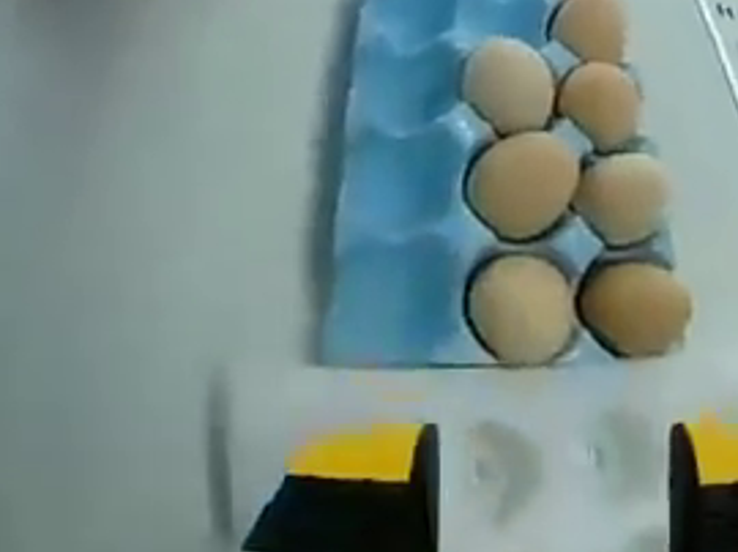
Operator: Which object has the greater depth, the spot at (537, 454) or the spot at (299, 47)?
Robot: spot at (299, 47)
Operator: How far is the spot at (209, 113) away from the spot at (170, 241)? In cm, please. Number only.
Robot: 6.7
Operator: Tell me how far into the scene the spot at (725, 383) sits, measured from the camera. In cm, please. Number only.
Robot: 22.0
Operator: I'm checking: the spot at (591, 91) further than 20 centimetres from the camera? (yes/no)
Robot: yes
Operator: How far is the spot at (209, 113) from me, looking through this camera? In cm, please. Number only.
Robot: 26.8
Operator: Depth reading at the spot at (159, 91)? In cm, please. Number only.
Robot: 26.8
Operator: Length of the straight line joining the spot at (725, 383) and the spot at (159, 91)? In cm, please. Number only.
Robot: 30.1
